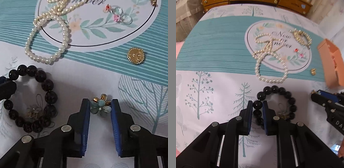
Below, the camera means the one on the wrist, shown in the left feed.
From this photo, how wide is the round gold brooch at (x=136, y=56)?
21 millimeters.
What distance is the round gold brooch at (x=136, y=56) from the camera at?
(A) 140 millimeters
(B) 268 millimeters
(A)
